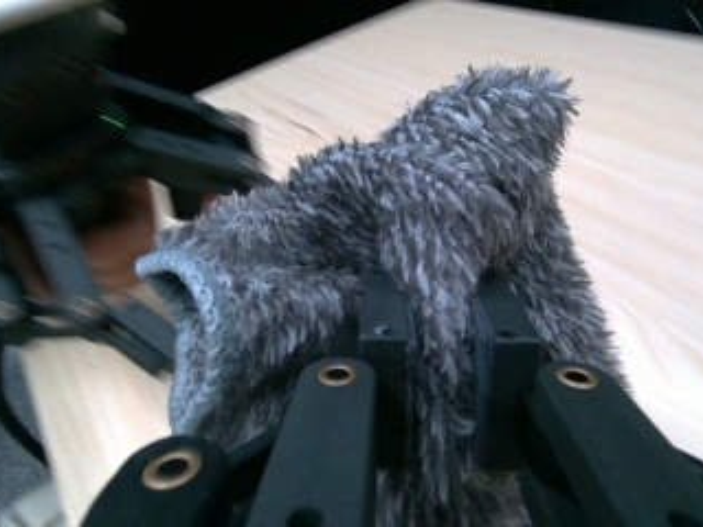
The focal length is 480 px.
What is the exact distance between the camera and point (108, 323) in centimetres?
15.1

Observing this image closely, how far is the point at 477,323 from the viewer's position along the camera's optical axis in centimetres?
8.0

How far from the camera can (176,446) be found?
0.061m

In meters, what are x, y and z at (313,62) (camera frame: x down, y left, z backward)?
(-0.236, 0.044, -0.562)

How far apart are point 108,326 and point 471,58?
17.90 inches

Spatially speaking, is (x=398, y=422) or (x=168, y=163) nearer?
(x=398, y=422)

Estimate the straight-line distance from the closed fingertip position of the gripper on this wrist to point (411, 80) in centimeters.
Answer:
41.4

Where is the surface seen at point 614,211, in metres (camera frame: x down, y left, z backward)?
(-0.032, -0.161, -0.281)

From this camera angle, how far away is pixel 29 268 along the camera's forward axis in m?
0.163

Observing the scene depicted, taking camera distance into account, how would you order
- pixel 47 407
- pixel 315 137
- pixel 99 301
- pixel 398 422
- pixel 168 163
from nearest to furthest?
1. pixel 398 422
2. pixel 99 301
3. pixel 168 163
4. pixel 47 407
5. pixel 315 137

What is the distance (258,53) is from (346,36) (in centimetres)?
16.6

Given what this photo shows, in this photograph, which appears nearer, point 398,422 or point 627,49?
point 398,422

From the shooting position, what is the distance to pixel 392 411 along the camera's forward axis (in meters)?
0.076

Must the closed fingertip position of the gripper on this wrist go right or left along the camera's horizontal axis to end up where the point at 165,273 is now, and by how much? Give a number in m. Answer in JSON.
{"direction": "left", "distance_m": 0.055}

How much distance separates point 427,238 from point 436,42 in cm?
52.2

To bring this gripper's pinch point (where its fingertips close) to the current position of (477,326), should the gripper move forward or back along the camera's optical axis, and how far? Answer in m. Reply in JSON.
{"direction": "back", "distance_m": 0.031}

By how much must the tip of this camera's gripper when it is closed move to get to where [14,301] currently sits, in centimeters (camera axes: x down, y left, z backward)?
(0.3, 11.6, -3.6)

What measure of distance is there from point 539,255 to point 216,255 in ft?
0.220

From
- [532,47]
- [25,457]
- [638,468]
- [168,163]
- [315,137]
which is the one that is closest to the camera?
[638,468]

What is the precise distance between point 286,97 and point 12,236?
0.374 metres

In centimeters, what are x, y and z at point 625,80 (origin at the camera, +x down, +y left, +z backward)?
(-15.9, -23.7, -39.7)

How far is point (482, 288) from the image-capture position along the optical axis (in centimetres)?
8.8

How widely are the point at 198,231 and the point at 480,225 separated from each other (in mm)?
57

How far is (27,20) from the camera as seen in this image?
0.476 feet

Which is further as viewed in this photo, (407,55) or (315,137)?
(407,55)

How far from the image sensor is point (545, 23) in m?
0.523

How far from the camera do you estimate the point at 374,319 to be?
0.079 m
